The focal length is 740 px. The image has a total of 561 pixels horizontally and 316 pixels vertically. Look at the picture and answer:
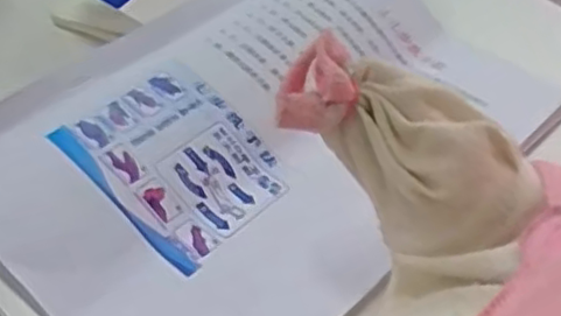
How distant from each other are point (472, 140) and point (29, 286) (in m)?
0.206

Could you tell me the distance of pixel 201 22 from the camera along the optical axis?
45.0 centimetres

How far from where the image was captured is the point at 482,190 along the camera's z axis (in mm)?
291

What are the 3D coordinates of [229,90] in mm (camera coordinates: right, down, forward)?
(-28, -37, 414)

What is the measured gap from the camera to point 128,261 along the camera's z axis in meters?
0.353

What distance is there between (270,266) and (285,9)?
0.582 ft

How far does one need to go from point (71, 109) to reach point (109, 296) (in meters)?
0.110

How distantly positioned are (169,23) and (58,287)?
178 mm

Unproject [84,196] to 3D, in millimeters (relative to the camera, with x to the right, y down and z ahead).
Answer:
(-94, 19, 368)

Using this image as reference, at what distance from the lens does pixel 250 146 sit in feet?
1.302

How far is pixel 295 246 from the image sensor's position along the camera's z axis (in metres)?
0.355

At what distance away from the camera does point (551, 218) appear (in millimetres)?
287

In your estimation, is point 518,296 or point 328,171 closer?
point 518,296

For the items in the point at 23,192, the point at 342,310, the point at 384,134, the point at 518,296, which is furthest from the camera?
the point at 23,192

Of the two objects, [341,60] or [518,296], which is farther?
[341,60]

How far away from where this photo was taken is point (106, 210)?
0.364 m

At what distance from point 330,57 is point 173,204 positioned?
12.0 centimetres

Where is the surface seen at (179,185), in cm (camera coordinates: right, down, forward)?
(-5.0, 1.4, 37.7)

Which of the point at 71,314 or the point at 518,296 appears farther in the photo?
the point at 71,314

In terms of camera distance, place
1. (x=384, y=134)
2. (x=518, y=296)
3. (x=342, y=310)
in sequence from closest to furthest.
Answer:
(x=518, y=296) → (x=384, y=134) → (x=342, y=310)

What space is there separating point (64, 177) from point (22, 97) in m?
0.060

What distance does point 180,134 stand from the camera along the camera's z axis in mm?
390

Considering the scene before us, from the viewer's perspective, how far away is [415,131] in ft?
0.965
